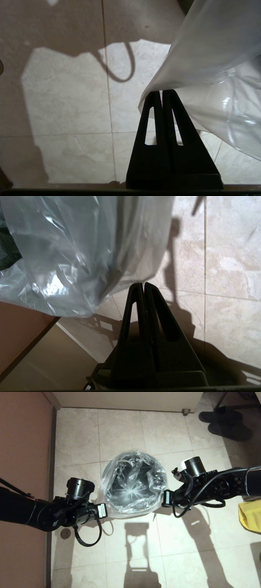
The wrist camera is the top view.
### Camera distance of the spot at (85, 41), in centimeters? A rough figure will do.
Roughly 35 centimeters.

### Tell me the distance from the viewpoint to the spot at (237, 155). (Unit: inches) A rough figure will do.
It's roughly 22 inches from the lens.

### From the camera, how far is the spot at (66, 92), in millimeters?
The spot at (66, 92) sits about 398 millimeters away.

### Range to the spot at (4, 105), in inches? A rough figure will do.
Around 16 inches.

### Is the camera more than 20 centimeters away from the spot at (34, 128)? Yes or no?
yes

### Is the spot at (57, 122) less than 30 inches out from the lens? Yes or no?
yes

